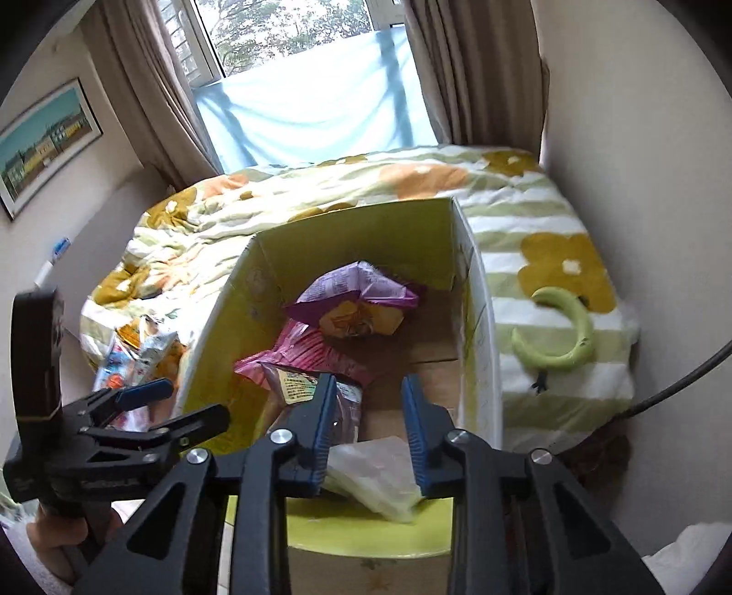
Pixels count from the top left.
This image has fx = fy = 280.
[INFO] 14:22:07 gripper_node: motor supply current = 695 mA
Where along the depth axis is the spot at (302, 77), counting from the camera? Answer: about 40.5 inches
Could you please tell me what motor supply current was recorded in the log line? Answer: The recorded motor supply current was 695 mA.
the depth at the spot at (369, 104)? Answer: about 45.1 inches
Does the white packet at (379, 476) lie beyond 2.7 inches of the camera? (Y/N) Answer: Y
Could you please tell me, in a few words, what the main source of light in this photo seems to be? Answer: Daylight from the window
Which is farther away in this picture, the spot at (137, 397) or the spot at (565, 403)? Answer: the spot at (565, 403)
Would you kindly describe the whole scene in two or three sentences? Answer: A gripper with dark jaws is held over an open yellow-green box containing several packets, in what looks like a bedroom. Behind the box is a bed with a striped, flowered cover, and beyond it a window with brown curtains and a light blue cloth. Another gripper-like device is held by a hand on the left, and a framed picture hangs on the left wall.
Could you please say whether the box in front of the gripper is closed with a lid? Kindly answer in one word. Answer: No
